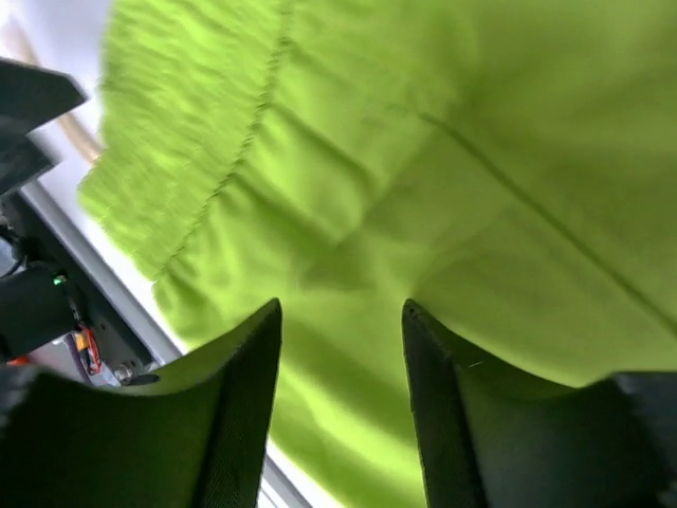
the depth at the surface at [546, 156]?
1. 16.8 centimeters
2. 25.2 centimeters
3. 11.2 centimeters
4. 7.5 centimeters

3. 11.2 centimeters

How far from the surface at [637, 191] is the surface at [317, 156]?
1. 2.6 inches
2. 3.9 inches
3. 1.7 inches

2. 3.9 inches

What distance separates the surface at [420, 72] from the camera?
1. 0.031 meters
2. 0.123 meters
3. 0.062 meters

2. 0.123 meters

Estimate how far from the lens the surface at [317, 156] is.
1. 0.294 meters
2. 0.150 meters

2. 0.150 meters

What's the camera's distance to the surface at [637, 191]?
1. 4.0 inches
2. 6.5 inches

1. 4.0 inches

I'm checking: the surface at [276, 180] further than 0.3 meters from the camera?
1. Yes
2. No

2. No

